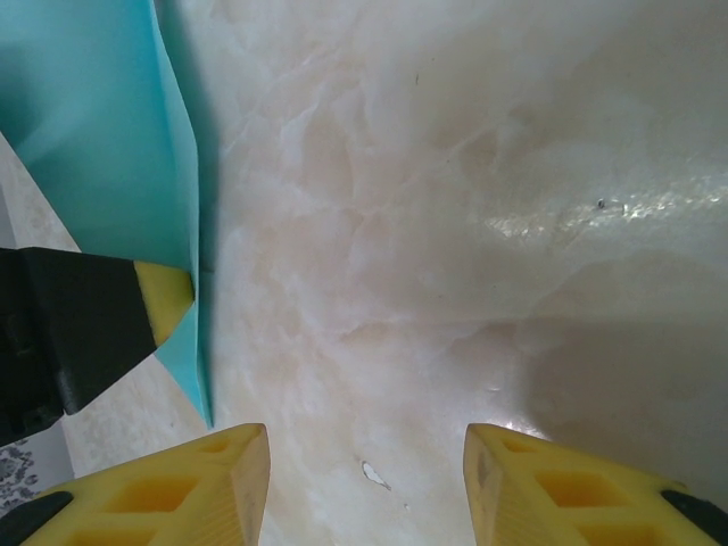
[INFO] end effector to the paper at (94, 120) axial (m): 0.133
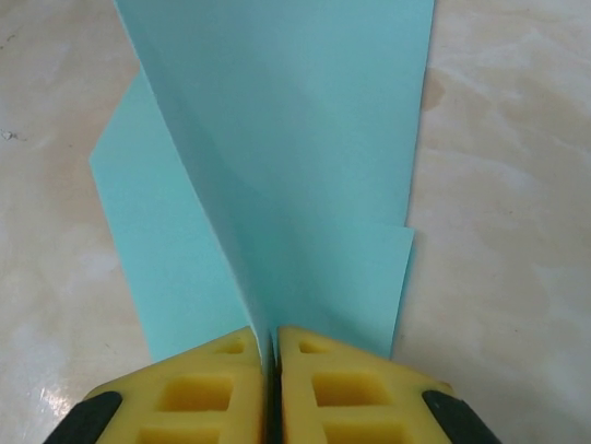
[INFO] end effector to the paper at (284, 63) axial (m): 0.075
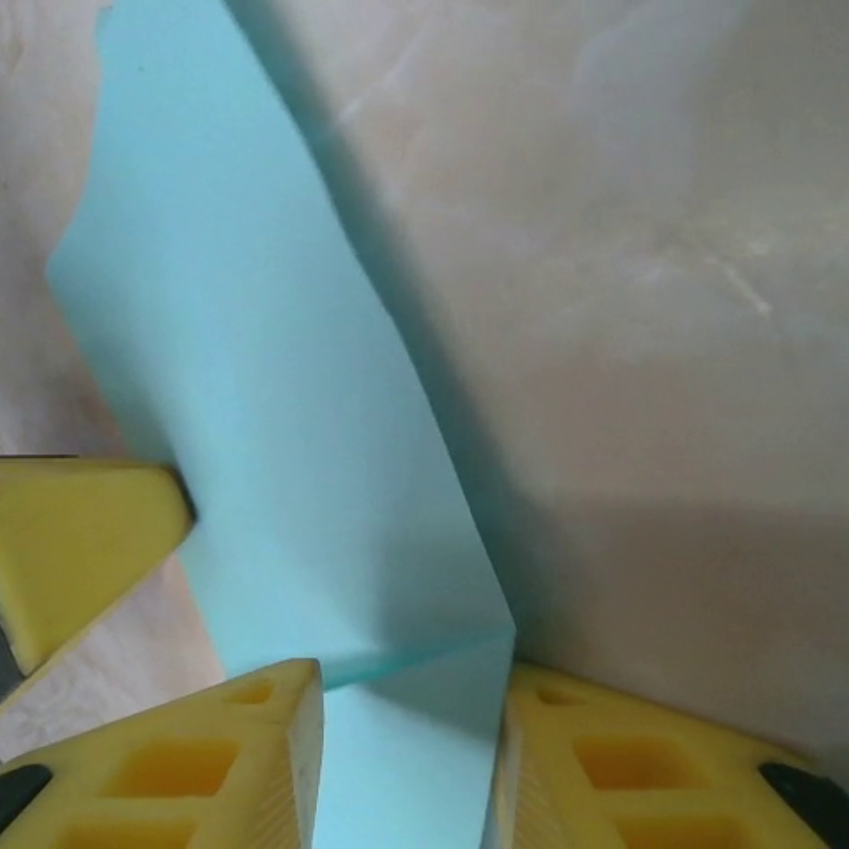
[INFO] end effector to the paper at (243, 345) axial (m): 0.033
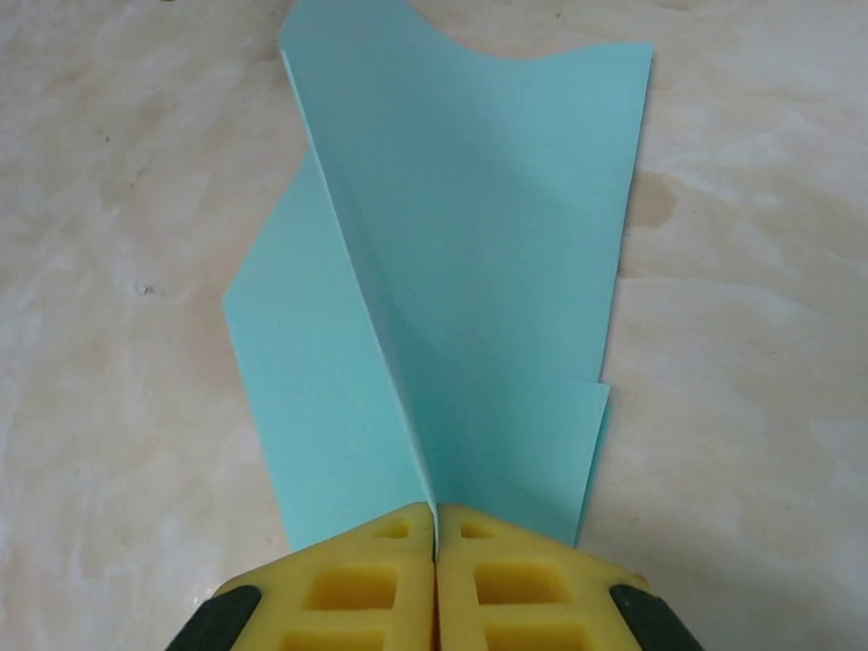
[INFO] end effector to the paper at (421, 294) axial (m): 0.049
